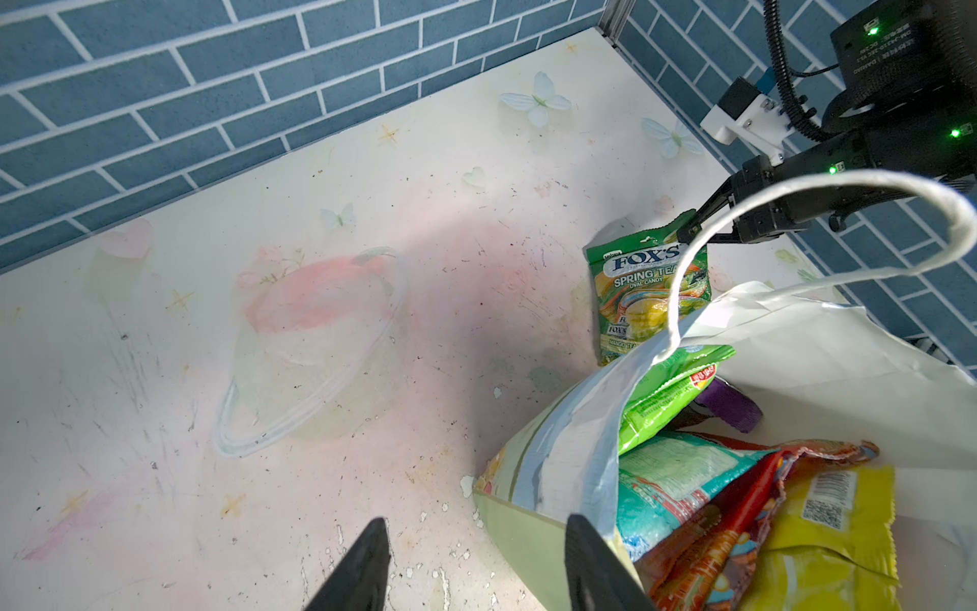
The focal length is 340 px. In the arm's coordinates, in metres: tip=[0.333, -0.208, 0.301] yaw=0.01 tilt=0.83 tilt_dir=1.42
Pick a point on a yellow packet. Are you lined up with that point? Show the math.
Yellow packet: at (826, 563)
Going straight down, the gripper lands at: (430, 477)
Offset right in the image: about 0.201 m
Offset up in the image: about -0.035 m
Image right, in the arm's axes = (cos(yaw), sin(yaw)) = (cos(0.01), sin(0.01)) = (1.000, 0.010)
Image up, in the arm's axes = (-sin(yaw), cos(yaw)) = (-0.010, 1.000)
Move = offset right * image right + offset up * image up = 0.201 * (1.000, 0.010) + (-0.035) * (-0.010, 1.000) = (0.201, -0.033) m
New position = tip + move = (0.333, -0.208) + (0.201, -0.033) = (0.534, -0.241) m
Length of the move = sqrt(0.201^2 + (-0.033)^2) = 0.204 m
Lined up (within 0.02 m)? 0.204 >= 0.02, so no
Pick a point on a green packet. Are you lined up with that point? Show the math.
Green packet: at (673, 383)
Going straight down, the gripper lands at: (430, 477)
Offset right in the image: about 0.157 m
Offset up in the image: about 0.060 m
Image right, in the arm's axes = (cos(yaw), sin(yaw)) = (cos(0.01), sin(0.01)) = (1.000, 0.010)
Image up, in the arm's axes = (-sin(yaw), cos(yaw)) = (-0.010, 1.000)
Move = offset right * image right + offset up * image up = 0.157 * (1.000, 0.010) + 0.060 * (-0.010, 1.000) = (0.156, 0.062) m
New position = tip + move = (0.333, -0.208) + (0.156, 0.062) = (0.489, -0.146) m
Length of the move = sqrt(0.156^2 + 0.062^2) = 0.168 m
Lined up (within 0.02 m)? 0.168 >= 0.02, so no
